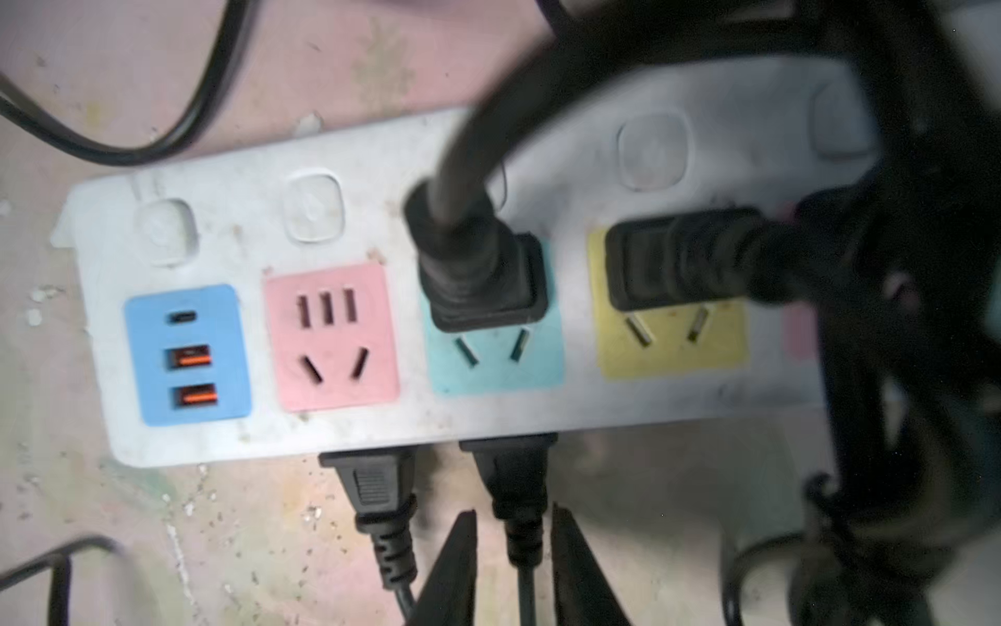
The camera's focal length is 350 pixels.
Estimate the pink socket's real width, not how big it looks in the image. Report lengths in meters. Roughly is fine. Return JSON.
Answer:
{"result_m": 0.03}
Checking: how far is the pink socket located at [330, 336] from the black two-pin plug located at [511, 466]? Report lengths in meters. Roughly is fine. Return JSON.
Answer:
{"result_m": 0.06}
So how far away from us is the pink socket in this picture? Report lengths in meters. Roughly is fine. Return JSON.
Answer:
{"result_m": 0.09}
